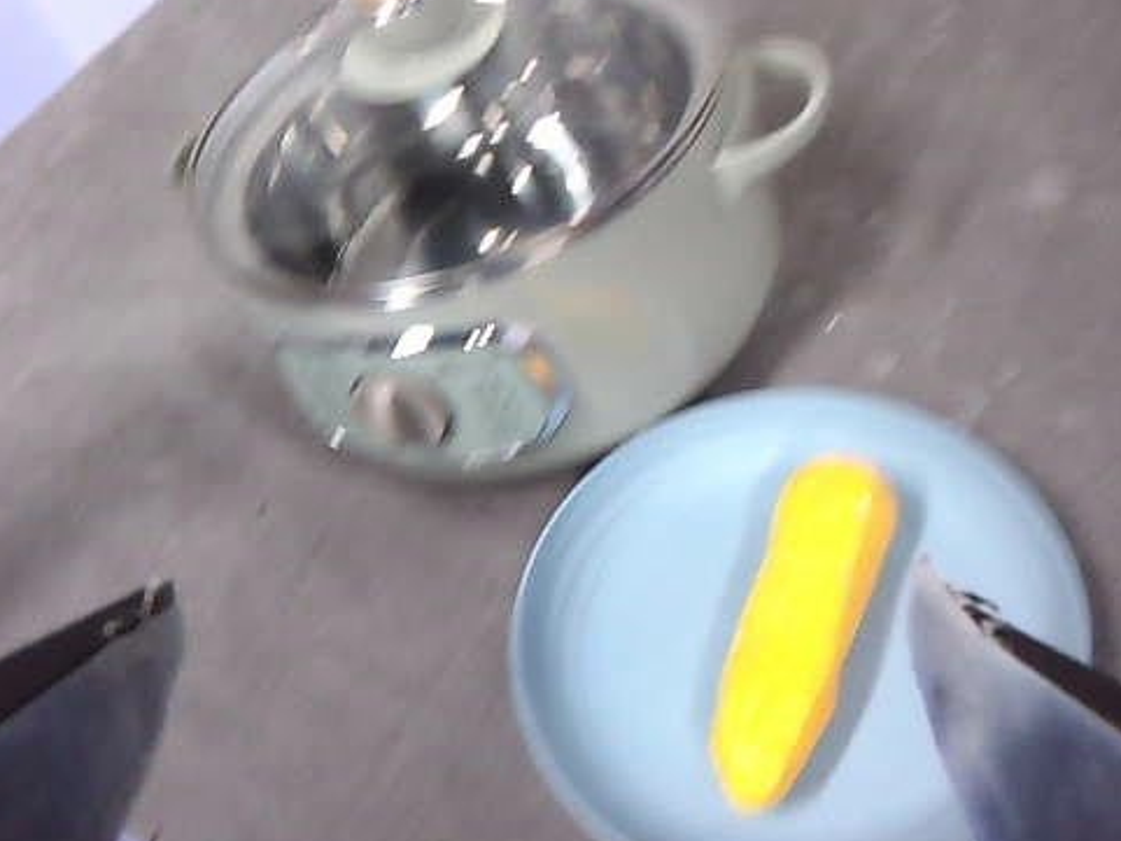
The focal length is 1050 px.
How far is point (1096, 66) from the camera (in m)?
0.534
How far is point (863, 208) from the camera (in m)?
0.523
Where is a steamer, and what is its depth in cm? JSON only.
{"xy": [492, 201], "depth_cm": 54.2}
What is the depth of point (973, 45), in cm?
57.3
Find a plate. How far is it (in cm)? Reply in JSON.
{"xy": [607, 646], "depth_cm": 41.1}
